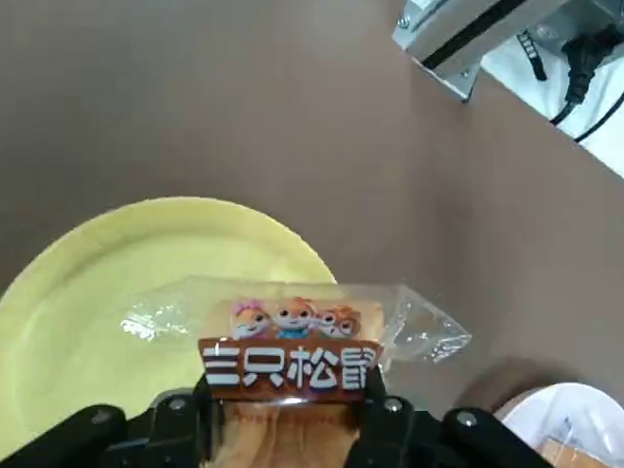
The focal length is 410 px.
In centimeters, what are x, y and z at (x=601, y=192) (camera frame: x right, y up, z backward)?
(25.4, 3.6, -35.2)

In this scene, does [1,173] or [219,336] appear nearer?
[219,336]

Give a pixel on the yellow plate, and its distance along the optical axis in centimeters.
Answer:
[95, 315], 20.8 centimeters

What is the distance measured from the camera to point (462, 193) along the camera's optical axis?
0.300 m

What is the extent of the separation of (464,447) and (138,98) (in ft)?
0.743

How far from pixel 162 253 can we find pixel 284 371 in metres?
0.129

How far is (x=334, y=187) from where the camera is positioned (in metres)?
0.264

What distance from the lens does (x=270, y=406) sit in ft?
0.388

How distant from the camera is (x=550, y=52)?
35.2 centimetres

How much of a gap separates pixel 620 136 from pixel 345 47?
29.0 centimetres

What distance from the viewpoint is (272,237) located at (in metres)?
0.233

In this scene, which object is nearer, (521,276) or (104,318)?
(104,318)

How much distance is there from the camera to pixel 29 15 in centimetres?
21.4

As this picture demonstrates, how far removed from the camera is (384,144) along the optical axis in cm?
28.0

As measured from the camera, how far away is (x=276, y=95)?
25.7cm

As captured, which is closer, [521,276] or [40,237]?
[40,237]

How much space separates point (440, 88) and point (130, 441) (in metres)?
0.292

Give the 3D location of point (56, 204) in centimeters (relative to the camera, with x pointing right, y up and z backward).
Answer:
(-13.1, 1.5, -21.0)
